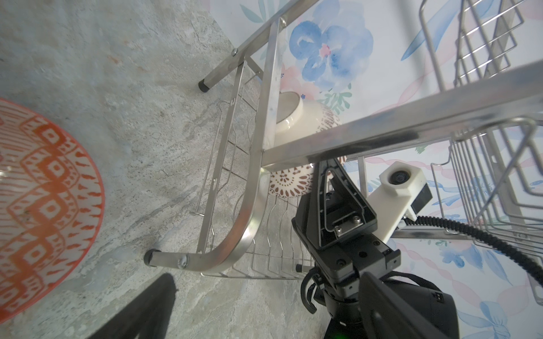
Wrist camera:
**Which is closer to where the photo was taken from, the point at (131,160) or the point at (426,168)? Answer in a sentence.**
Of the point at (131,160) and the point at (426,168), nearest the camera position is the point at (131,160).

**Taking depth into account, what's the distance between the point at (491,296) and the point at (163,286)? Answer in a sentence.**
Between the point at (491,296) and the point at (163,286), the distance is 99.0 cm.

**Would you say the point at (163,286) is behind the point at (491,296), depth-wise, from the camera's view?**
no

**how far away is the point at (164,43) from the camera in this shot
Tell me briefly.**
The point at (164,43) sits 25.3 cm from the camera.

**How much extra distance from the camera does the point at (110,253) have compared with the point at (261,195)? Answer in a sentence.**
Seen from the camera, the point at (110,253) lies further off than the point at (261,195) by about 4.0 cm.

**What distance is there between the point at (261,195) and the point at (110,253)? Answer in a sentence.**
Measured point to point, the point at (261,195) and the point at (110,253) are 15.8 cm apart.

